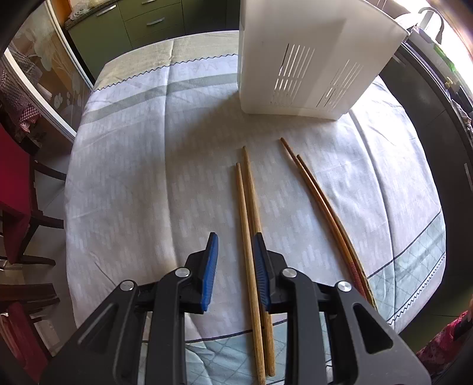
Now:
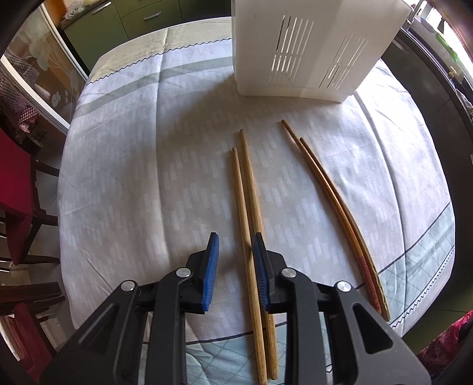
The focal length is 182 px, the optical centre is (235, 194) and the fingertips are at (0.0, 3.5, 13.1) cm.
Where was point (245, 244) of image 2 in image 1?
[246, 250]
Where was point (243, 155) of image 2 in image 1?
[245, 170]
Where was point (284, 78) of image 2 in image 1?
[285, 98]
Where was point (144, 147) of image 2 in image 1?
[153, 159]
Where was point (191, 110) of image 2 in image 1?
[198, 125]
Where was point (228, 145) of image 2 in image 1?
[232, 160]
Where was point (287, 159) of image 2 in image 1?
[285, 174]
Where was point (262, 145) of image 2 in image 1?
[263, 161]
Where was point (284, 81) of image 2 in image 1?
[284, 101]
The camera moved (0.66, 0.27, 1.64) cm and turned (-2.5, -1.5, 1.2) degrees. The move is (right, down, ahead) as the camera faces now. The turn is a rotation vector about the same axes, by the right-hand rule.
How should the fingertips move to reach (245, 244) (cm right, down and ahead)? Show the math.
Match in image 1: (246, 250)
Lens distortion: small
Corrected for the turn = (246, 250) rotated by (2.5, 1.5, -1.2) degrees = (252, 241)
Parallax in x = 252 − 245 = 7 px, too small to triangulate
Depth ≈ 13.1 cm
Right of the camera = (x − centre x) × depth ÷ focal length = (245 − 235) × 13.1 ÷ 182 = 0.7 cm
Down from the camera = (y − centre y) × depth ÷ focal length = (244 − 194) × 13.1 ÷ 182 = 3.6 cm
Offset = (right, down, depth) − fingertips = (0.7, 3.6, 13.1) − (0.0, 3.5, 13.1) = (0.7, 0.1, 0.0) cm
Would closing now pinch that exact spot? yes
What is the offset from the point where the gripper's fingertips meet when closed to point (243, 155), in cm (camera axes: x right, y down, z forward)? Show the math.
Match in image 1: (245, 170)
Lens distortion: small
Corrected for the turn = (245, 170) rotated by (2.5, 1.5, -1.2) degrees = (249, 162)
Parallax in y = 162 − 155 = 7 px, too small to triangulate
Depth ≈ 14.9 cm
Right of the camera = (x − centre x) × depth ÷ focal length = (243 − 235) × 14.9 ÷ 182 = 0.7 cm
Down from the camera = (y − centre y) × depth ÷ focal length = (155 − 194) × 14.9 ÷ 182 = -3.2 cm
Offset = (right, down, depth) − fingertips = (0.7, -3.2, 14.9) − (0.0, 3.5, 13.1) = (0.7, -6.7, 1.8) cm
Would closing now pinch that exact spot? no
